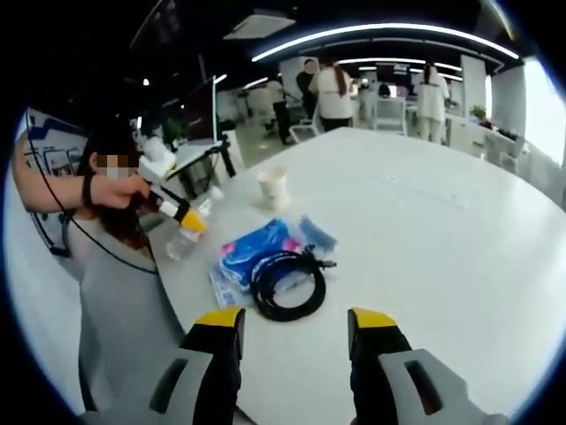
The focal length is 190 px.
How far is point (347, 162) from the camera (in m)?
0.60
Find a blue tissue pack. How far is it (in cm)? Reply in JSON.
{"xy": [240, 254], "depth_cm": 30.5}
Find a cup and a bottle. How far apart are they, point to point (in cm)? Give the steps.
Cup: at (276, 186), depth: about 40.1 cm
Bottle: at (201, 212), depth: about 32.8 cm
Offset in the image plane: about 15.1 cm
Depth offset = 40.1 - 32.8 = 7.3 cm
Straight-line distance = sqrt(offset in the image plane^2 + depth offset^2) = sqrt(15.1^2 + 7.3^2) = 16.8 cm
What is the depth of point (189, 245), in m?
0.39
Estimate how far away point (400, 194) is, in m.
0.41
